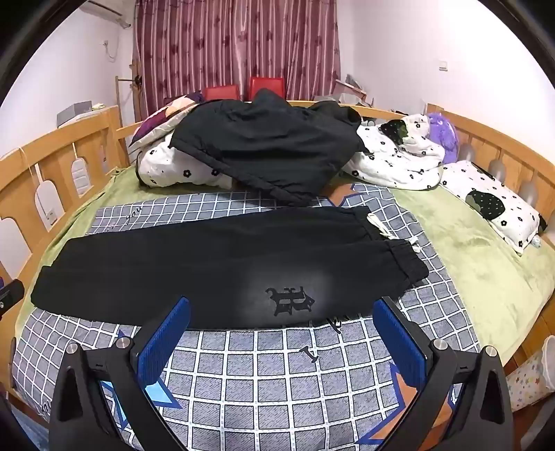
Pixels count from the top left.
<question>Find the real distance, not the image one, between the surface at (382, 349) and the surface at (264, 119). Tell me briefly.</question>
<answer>approx 24.4 inches</answer>
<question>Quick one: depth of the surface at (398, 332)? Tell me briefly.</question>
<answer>3.0 inches.</answer>
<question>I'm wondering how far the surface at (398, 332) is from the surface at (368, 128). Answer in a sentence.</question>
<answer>It's about 46.8 inches.</answer>
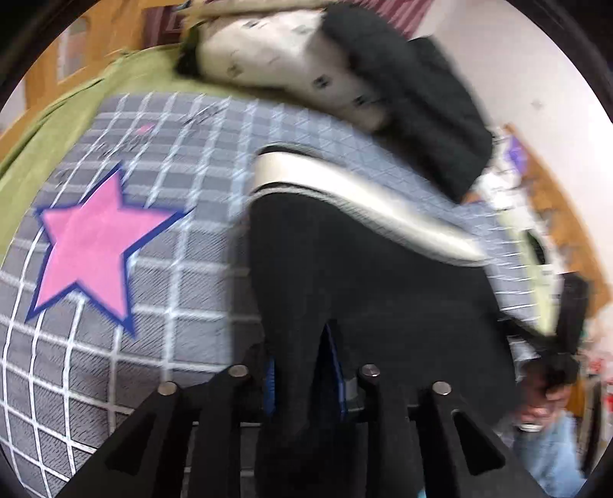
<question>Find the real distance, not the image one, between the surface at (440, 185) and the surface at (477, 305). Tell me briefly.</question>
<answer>approx 12.3 inches</answer>
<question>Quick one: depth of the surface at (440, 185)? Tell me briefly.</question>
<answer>16.7 inches.</answer>
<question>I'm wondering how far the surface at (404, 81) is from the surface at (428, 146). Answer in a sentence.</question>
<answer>It's about 5.1 inches.</answer>
